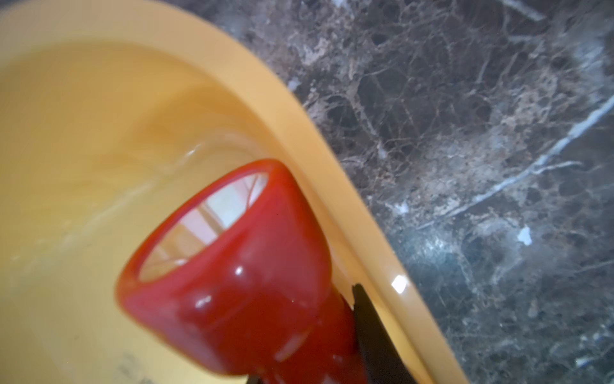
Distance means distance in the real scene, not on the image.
- distance from the spot at pixel (356, 168) to the spot at pixel (62, 226): 6 inches
- direct distance the spot at pixel (419, 41)–the spot at pixel (69, 353): 10 inches
- the spot at pixel (429, 232) camera range: 5 inches
- straight-line distance the spot at pixel (429, 232) to the spot at pixel (502, 205): 2 inches
- the spot at pixel (426, 115) distance from viewpoint: 5 inches
- the spot at pixel (69, 353) z distance from camera: 5 inches
